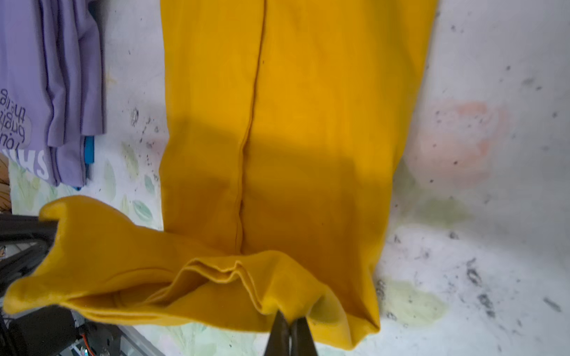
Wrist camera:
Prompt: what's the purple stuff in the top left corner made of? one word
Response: Fabric

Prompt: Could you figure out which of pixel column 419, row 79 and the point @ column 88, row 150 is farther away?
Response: The point @ column 88, row 150

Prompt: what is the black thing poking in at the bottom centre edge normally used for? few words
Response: gripping and moving things

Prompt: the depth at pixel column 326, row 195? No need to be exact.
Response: Around 157 mm

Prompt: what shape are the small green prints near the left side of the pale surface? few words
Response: pointed ovals, like leaves

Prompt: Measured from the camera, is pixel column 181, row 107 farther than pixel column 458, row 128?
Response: Yes

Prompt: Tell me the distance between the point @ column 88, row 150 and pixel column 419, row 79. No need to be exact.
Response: Around 356 mm

